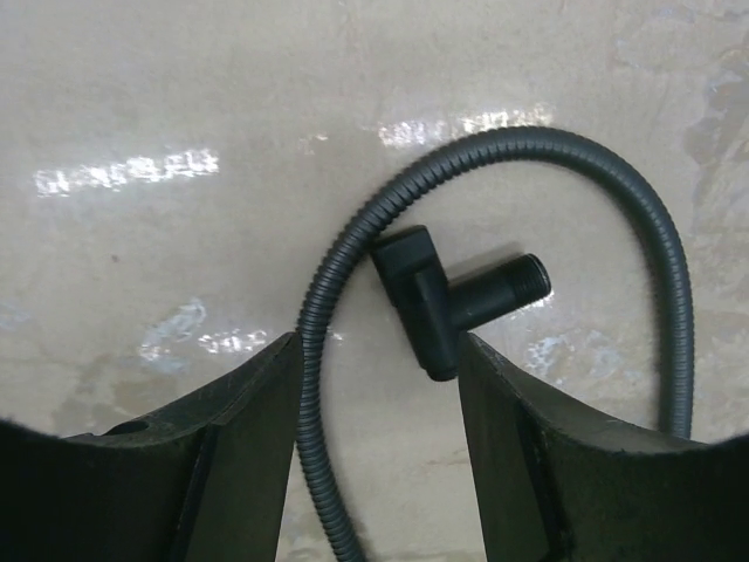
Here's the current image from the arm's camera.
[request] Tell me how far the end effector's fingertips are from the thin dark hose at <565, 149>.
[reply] ~0.110 meters
